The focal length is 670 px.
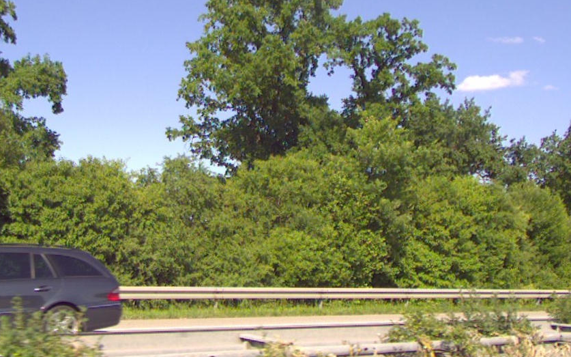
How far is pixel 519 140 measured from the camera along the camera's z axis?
5248cm

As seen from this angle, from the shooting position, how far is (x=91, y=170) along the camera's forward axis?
1995cm

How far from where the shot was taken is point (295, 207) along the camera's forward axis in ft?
86.7

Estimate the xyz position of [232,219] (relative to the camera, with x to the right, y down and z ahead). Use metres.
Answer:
(-1.90, 1.38, 24.09)

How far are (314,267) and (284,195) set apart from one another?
10.9ft

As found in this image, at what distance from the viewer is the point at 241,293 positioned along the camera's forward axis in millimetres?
11736

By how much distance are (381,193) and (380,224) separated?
1263mm

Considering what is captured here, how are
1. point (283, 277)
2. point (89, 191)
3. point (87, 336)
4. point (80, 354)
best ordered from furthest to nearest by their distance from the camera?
point (283, 277) → point (89, 191) → point (87, 336) → point (80, 354)

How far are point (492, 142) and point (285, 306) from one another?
37.3m

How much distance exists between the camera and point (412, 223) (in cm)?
2822

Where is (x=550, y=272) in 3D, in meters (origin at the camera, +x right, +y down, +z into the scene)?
(12.46, 4.46, 34.94)

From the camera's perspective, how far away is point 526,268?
34.1m

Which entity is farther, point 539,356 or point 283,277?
point 283,277

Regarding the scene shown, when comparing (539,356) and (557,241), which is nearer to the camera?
(539,356)

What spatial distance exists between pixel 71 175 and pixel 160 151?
14.5ft

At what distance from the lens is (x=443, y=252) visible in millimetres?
28536

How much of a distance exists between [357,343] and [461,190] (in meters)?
26.9

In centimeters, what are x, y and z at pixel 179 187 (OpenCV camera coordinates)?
(-342, 25, 2154)

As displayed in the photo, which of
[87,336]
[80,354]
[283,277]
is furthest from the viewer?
[283,277]

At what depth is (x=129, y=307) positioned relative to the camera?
10.1 metres

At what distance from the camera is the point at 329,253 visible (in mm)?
24776

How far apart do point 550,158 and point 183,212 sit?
50166 mm
